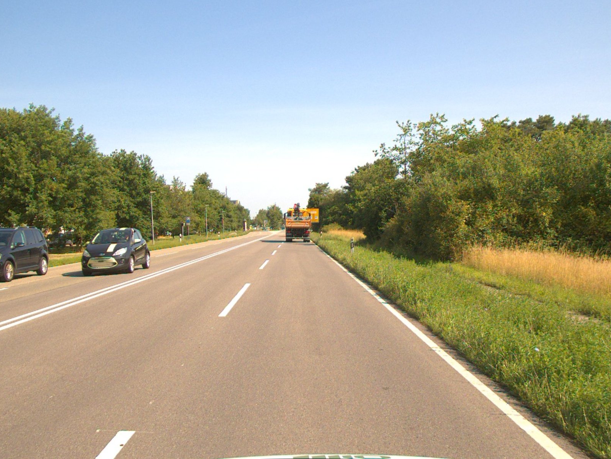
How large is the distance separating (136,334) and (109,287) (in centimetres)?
738

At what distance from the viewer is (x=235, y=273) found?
19995 mm

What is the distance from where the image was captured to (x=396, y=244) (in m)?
39.1

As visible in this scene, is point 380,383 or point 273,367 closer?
point 380,383

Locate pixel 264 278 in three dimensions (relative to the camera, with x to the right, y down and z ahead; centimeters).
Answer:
(-123, 140, 1839)

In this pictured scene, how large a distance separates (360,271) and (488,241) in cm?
729

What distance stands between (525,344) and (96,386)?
4.35 metres

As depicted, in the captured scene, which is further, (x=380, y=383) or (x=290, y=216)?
(x=290, y=216)

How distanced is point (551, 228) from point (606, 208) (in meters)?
2.18

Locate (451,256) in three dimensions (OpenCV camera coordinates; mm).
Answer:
(5910, 1025, 24843)

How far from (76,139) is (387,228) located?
2415 centimetres

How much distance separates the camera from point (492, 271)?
766 inches

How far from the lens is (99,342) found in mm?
8159

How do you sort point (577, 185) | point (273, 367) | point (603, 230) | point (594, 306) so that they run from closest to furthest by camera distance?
point (273, 367) → point (594, 306) → point (603, 230) → point (577, 185)

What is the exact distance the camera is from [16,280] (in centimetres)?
2016

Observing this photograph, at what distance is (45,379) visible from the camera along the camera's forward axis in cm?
626

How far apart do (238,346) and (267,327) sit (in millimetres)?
1477

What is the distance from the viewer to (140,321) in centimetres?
990

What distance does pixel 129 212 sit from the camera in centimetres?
7049

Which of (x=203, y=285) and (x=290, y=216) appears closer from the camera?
(x=203, y=285)

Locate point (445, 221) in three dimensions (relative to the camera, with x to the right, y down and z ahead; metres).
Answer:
(5.93, -0.31, 26.11)

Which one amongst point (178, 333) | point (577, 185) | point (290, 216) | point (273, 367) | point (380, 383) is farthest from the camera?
point (290, 216)

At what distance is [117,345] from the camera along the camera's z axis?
7.88 metres
